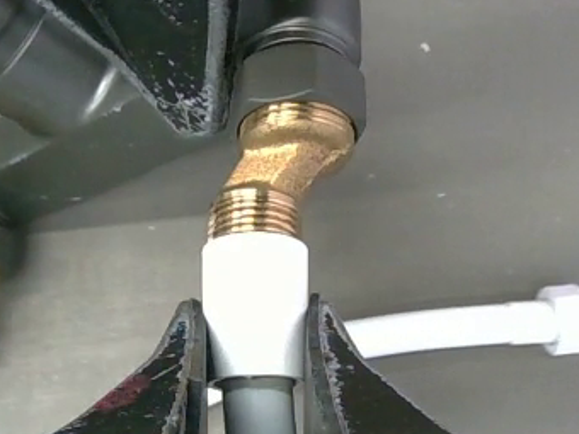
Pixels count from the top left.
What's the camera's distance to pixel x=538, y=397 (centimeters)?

Pixel x=538, y=397 sits about 24.2 cm away.

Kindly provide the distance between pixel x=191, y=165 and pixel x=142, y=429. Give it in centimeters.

The distance is about 18.5 cm.

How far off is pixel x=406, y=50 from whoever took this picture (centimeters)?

Maybe 27.7 cm.

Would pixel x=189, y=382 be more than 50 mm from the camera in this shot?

Yes.

